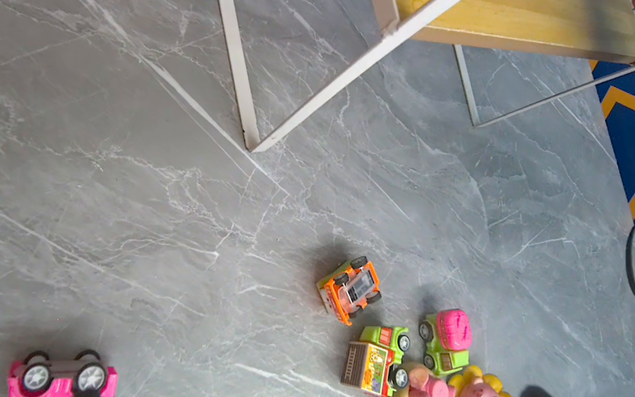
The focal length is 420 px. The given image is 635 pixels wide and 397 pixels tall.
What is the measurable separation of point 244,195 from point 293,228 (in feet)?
0.148

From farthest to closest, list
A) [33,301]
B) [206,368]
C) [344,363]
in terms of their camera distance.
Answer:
[344,363]
[206,368]
[33,301]

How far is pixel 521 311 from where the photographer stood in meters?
0.451

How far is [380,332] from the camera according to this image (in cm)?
31.3

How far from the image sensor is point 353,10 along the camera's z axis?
39.0 centimetres

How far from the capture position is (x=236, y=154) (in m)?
0.297

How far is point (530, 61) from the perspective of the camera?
22.32 inches

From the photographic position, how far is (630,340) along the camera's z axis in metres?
0.573

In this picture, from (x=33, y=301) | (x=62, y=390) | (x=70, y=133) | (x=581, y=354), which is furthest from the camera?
(x=581, y=354)

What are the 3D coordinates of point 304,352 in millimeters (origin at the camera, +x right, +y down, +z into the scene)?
(-9, 101, 302)

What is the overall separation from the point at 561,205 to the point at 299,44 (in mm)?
403

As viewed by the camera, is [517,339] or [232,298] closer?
[232,298]

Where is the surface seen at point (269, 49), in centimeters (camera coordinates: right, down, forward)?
(-3.9, -11.3, 32.9)

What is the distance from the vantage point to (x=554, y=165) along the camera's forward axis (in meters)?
0.549

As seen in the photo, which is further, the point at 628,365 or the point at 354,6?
the point at 628,365

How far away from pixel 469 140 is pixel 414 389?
0.253m

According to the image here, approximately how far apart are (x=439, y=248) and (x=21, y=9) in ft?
1.186

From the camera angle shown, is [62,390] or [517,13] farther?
[517,13]

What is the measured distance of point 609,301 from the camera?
56.1 cm

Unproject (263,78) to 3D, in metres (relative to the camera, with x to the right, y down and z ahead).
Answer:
(-0.042, -0.089, 0.321)

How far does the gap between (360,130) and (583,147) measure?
42.4 centimetres

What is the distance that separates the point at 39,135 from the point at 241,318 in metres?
0.158

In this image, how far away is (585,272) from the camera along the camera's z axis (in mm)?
541
